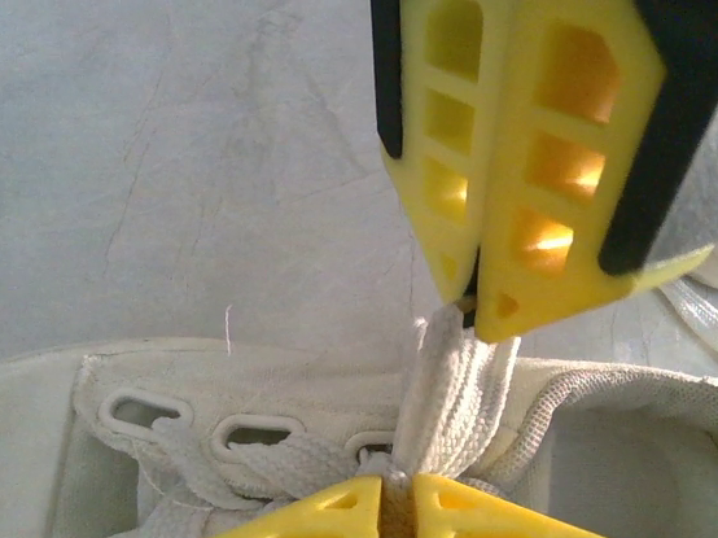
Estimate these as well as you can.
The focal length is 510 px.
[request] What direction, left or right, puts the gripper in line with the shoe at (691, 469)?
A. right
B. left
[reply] A.
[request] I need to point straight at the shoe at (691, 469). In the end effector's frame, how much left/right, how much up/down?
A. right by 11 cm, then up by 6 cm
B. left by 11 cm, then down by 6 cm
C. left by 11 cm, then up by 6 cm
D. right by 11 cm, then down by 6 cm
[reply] D.
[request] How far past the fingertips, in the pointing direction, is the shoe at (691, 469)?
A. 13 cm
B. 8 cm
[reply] B.
